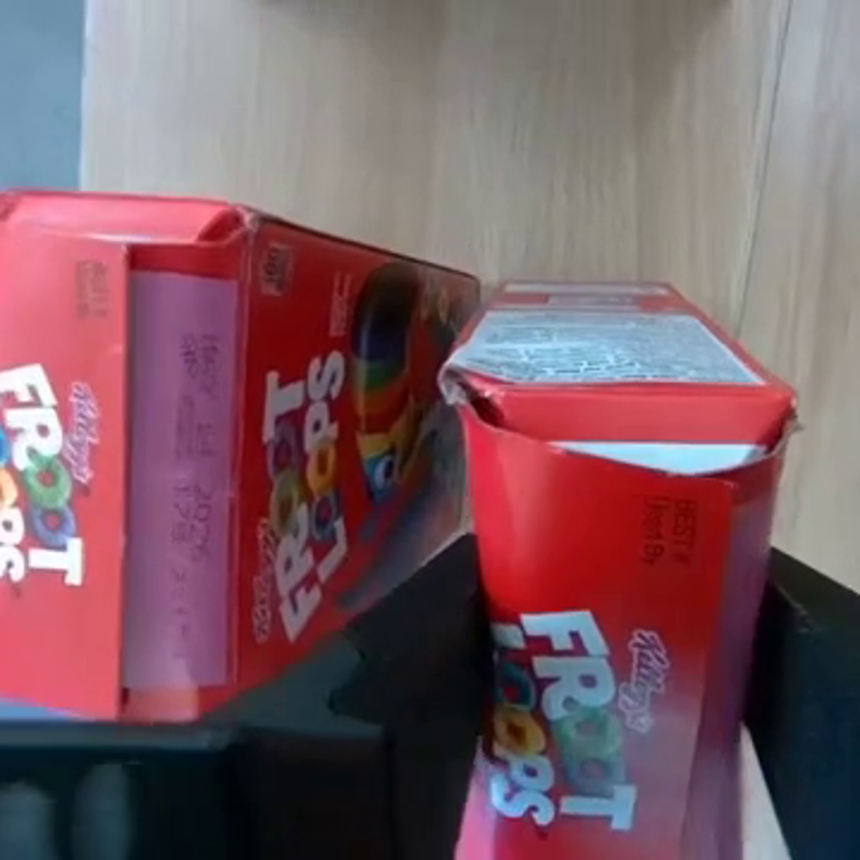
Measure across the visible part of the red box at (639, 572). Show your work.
Physical size ~ 2.9 cm
Edge pixels: (481, 572), (763, 572)
Apparent size = 763 - 481 = 282 px
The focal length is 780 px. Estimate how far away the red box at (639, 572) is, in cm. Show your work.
Depth = focal length * physical size / apparent size = 780 * 2.9 / 282 = 8.0 cm
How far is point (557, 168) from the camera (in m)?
0.206
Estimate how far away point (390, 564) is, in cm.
16.2
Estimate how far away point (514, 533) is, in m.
0.078
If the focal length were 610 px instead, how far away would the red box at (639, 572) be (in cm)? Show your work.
Depth = focal length * physical size / apparent size = 610 * 2.9 / 282 = 6.3 cm
